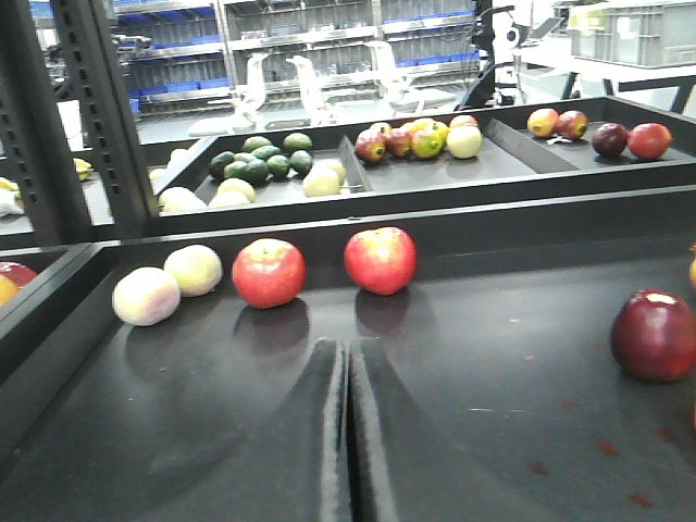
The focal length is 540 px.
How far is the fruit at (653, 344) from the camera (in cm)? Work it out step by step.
Real size ≈ 8.3 cm
Edge pixels: (653, 290), (653, 380)
Size in pixels = 380 - 290 = 90 px
Distance from the camera = focal length · real size / size in pixels = 540 · 8.3 / 90 = 49.8 cm
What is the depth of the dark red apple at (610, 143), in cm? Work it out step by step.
Real size ≈ 7.4 cm
Edge pixels: (610, 123), (610, 157)
Size in pixels = 157 - 123 = 34 px
Distance from the camera = focal length · real size / size in pixels = 540 · 7.4 / 34 = 117.5 cm
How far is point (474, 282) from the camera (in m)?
0.756
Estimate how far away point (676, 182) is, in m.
0.911
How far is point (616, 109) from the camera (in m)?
1.499
